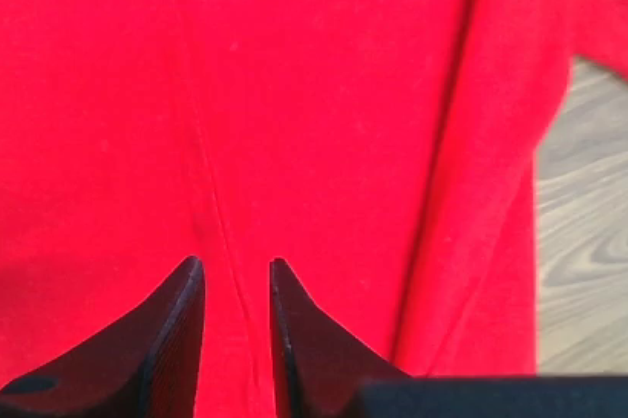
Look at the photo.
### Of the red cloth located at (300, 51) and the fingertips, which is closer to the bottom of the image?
the fingertips

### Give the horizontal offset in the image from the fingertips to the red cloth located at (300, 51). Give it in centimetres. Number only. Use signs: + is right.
2.3

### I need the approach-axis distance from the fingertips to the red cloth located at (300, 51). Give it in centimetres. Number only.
10.8

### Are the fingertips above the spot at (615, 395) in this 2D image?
yes

